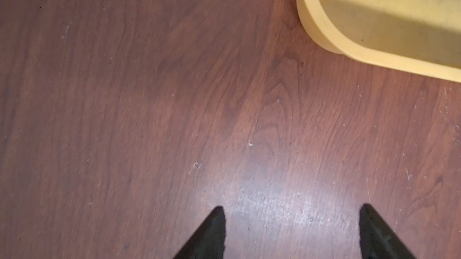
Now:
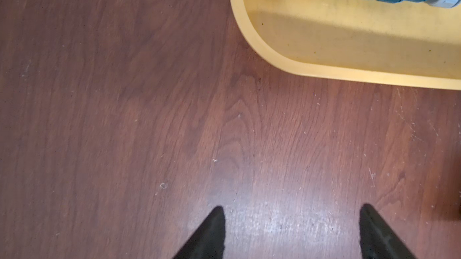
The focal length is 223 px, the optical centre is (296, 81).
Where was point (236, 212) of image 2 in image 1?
[268, 200]
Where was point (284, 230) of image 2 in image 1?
[314, 223]
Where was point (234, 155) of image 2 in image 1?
[270, 141]
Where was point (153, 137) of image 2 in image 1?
[190, 114]
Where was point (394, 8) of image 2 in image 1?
[452, 0]
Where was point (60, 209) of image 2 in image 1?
[93, 178]
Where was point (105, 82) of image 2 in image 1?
[144, 52]
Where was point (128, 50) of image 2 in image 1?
[170, 19]
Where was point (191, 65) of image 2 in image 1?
[232, 41]
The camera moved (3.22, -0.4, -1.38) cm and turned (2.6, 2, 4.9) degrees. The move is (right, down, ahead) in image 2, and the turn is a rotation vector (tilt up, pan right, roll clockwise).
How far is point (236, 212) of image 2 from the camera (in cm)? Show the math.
Same point in image 1: (268, 200)
Lens distortion: small, but non-square pixels can throw off triangulation
Depth ≈ 20.3 cm
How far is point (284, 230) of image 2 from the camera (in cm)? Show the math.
Same point in image 1: (314, 223)
Lens distortion: small, but non-square pixels can throw off triangulation
Depth ≈ 21.3 cm
